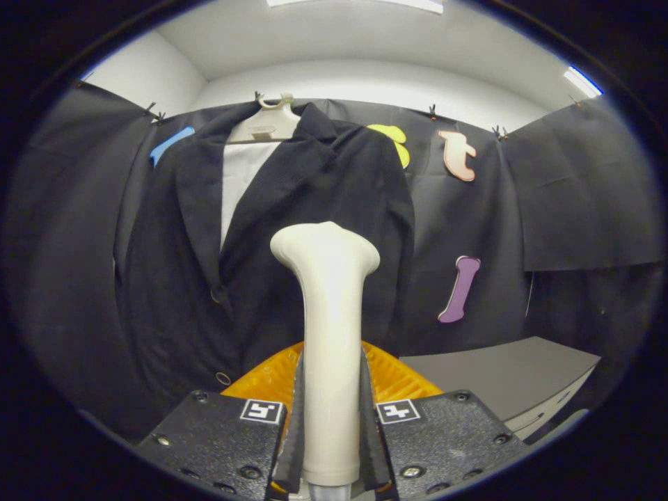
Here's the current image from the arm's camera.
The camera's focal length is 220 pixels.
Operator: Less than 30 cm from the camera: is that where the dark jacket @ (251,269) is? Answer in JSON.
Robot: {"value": true}
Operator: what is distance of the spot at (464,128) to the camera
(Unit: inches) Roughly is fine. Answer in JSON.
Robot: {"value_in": 30}
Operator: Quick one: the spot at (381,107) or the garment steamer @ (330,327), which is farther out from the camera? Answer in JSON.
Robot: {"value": "spot at (381,107)"}
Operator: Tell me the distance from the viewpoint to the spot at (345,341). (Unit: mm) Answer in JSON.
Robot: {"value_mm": 109}
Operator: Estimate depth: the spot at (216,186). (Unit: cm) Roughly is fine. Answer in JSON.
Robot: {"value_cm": 25}
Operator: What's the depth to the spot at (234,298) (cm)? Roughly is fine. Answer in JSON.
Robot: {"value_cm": 22}
